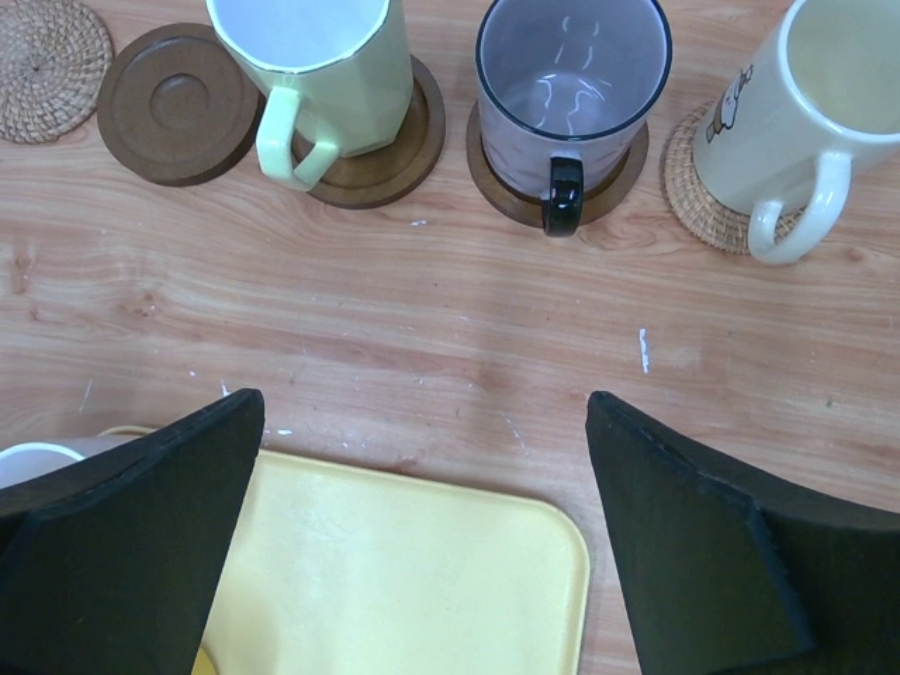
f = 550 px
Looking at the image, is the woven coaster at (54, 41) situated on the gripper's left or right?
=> left
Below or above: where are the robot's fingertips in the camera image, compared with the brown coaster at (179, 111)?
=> below
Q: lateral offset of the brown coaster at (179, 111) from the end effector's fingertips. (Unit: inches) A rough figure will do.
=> 7 inches left
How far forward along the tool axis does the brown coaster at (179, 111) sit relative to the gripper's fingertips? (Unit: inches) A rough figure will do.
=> 10 inches
